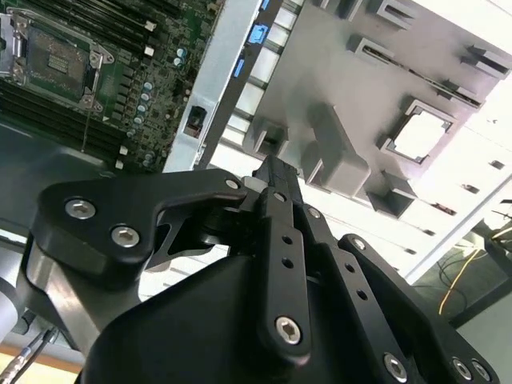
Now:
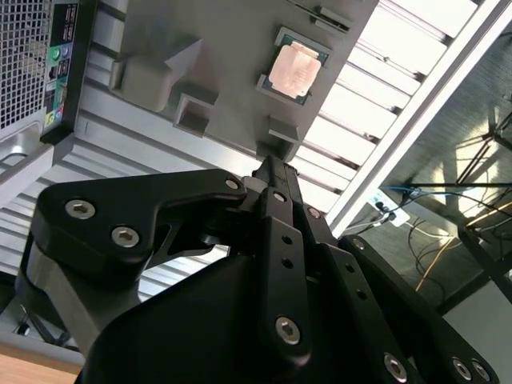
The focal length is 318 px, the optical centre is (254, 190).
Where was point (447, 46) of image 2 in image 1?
out of view
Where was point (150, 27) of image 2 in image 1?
[288, 96]
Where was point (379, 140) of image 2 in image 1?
[477, 190]
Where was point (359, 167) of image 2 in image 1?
[455, 213]
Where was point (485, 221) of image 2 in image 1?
[510, 233]
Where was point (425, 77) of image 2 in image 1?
out of view
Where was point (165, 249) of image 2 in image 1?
on the gripper
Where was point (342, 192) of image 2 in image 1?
[434, 234]
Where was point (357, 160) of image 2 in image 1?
[453, 206]
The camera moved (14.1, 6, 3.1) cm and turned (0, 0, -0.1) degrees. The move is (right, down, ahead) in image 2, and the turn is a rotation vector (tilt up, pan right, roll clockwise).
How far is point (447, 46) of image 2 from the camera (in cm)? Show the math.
Match in image 1: out of view, so can't triangulate
Depth ≈ 31.7 cm
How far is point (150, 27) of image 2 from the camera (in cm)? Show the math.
Match in image 1: (288, 96)
Lens distortion: small
With the camera's turn undone = (288, 96) rotated by (0, 0, 0.1) degrees = (288, 96)
Parallax in x = 288 − 150 = 138 px
Pixels from centre = 288 − 254 = 34 px
Depth = (focal length × move right − pixels from centre × move ahead) / parallax = (318 × 14.1 − 34 × 3.1) / 138 = (4483.8 − 105.4) / 138 = 4378.4 / 138 = 31.7 cm
